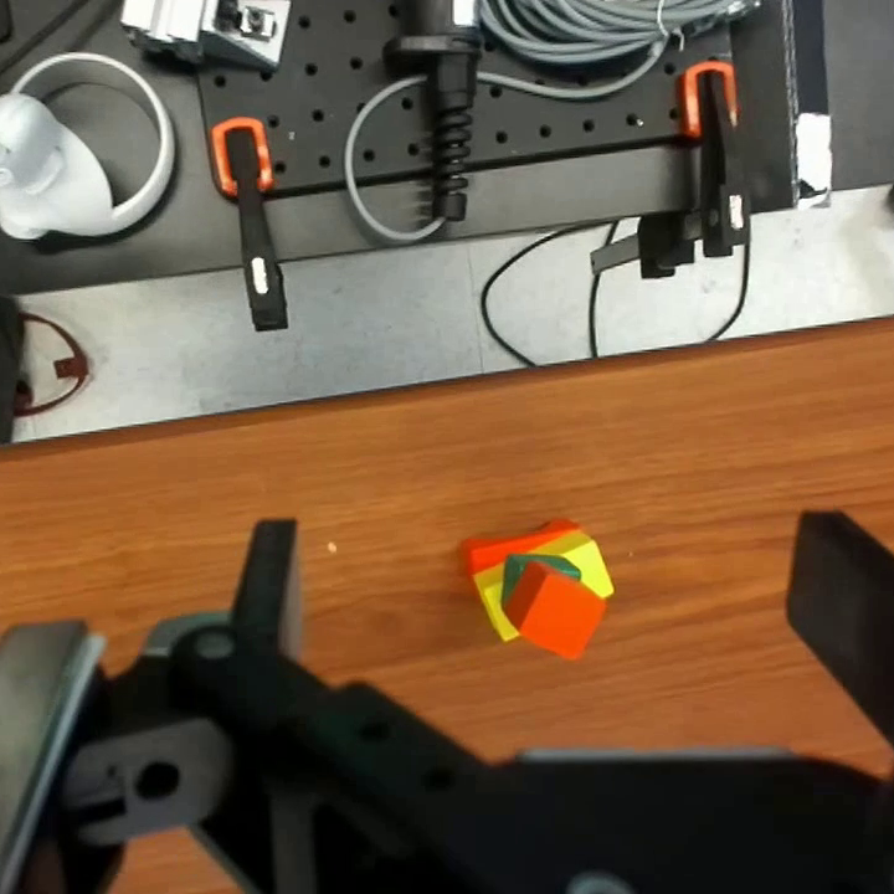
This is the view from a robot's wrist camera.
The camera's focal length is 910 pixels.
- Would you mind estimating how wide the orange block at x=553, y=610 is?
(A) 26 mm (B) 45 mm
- B
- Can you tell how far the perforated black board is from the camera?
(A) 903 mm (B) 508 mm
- B
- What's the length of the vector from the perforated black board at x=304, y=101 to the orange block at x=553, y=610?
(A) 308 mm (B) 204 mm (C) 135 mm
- A
